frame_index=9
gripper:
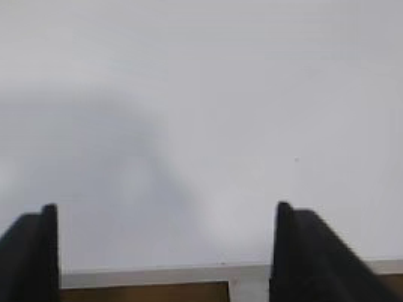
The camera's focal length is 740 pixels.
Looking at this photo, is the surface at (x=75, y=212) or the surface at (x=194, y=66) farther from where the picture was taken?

the surface at (x=194, y=66)

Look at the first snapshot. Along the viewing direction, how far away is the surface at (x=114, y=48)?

39.3 centimeters

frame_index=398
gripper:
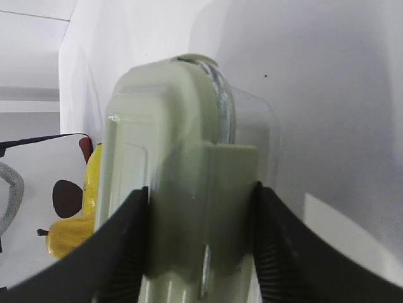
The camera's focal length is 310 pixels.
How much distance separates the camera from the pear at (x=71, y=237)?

23.4 centimeters

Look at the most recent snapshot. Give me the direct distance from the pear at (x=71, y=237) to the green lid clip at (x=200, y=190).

16.9 centimeters

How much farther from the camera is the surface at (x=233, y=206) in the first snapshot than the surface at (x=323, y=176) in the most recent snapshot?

22.2 centimeters

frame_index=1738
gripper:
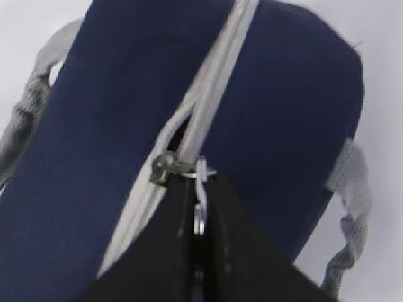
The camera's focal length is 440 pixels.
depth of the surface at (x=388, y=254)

38.4 centimeters

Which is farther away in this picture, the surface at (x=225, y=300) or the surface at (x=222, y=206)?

the surface at (x=222, y=206)

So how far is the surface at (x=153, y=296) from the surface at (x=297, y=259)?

33.3 centimeters

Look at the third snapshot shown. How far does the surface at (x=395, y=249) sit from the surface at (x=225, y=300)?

35.8 centimeters

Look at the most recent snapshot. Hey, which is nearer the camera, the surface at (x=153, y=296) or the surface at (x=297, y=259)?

the surface at (x=153, y=296)

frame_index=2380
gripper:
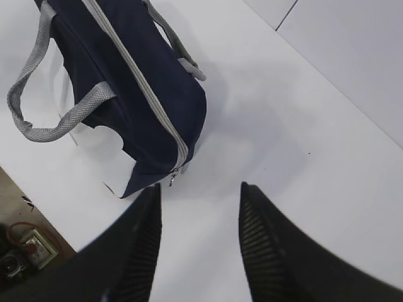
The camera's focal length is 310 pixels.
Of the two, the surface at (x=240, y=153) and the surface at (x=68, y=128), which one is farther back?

the surface at (x=240, y=153)

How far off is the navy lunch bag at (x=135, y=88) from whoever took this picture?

33.4 centimeters

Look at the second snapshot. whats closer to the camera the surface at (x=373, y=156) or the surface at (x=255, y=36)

the surface at (x=373, y=156)

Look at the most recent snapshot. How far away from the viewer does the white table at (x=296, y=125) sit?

61.7 centimeters

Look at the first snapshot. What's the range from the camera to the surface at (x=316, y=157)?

37.2 centimeters

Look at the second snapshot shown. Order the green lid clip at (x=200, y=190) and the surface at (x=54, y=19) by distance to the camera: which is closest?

the green lid clip at (x=200, y=190)

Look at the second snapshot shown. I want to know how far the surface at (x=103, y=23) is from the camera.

42.6 centimeters

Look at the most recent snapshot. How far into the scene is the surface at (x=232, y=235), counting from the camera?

49.7 centimeters

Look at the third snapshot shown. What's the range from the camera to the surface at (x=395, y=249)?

38.4 centimeters

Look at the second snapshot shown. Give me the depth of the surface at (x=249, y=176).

11.2 centimeters

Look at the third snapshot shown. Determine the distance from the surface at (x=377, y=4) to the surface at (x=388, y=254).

21.9 centimeters

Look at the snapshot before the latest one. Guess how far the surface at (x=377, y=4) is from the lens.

39.2 centimeters

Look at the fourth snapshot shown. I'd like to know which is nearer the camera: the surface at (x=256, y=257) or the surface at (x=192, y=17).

the surface at (x=256, y=257)

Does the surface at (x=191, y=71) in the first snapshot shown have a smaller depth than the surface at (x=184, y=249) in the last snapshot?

yes

